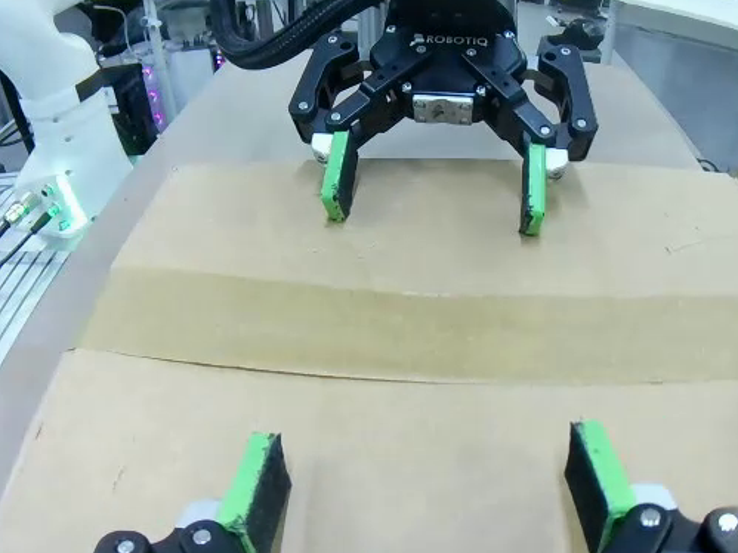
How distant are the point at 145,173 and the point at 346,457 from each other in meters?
0.45

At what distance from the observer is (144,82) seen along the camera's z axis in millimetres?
2053

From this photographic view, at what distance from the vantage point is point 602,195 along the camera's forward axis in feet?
0.86

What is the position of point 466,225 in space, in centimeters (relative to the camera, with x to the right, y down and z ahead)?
(4.5, -2.4, 24.6)

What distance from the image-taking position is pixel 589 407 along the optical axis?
152mm

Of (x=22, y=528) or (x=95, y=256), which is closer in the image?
(x=22, y=528)

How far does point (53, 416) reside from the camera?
154 mm

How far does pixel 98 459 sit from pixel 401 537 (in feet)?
0.31

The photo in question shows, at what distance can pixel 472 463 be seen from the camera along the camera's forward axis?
142 millimetres

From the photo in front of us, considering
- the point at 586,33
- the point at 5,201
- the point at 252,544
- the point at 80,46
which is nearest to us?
the point at 252,544

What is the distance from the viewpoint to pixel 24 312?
0.57m

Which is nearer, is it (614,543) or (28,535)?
(614,543)

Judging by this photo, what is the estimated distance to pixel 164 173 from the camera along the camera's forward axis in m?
0.50

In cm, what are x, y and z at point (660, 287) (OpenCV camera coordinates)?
(12.7, 0.4, 21.0)

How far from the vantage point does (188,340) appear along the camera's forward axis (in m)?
0.18

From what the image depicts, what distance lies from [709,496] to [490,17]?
9.23 inches

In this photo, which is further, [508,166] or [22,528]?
[508,166]

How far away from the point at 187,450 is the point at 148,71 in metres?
2.31

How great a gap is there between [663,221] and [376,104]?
157 millimetres

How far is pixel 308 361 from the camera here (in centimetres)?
17.3

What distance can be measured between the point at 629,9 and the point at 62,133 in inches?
49.50

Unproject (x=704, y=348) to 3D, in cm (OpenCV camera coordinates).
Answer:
(13.3, 2.8, 18.3)

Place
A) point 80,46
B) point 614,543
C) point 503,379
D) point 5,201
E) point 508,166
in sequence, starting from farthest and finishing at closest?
point 5,201 > point 80,46 > point 508,166 > point 503,379 > point 614,543
